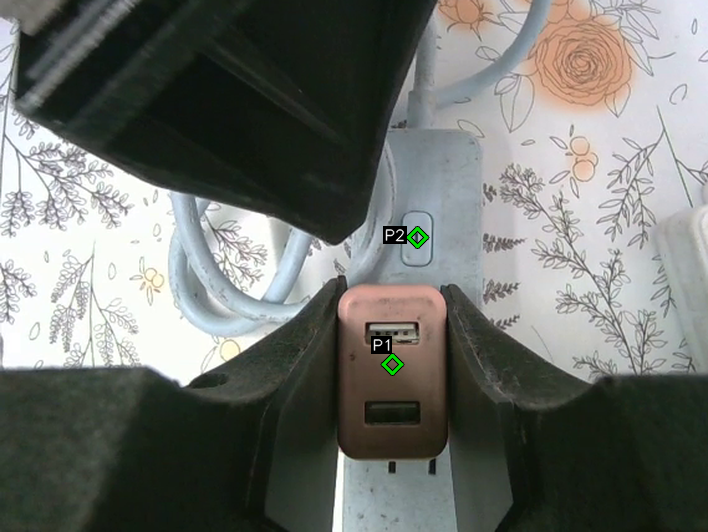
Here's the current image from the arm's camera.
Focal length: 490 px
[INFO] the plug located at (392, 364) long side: 4 cm
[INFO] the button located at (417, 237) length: 2 cm
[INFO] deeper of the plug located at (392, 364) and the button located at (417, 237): The button
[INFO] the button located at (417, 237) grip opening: 1 cm
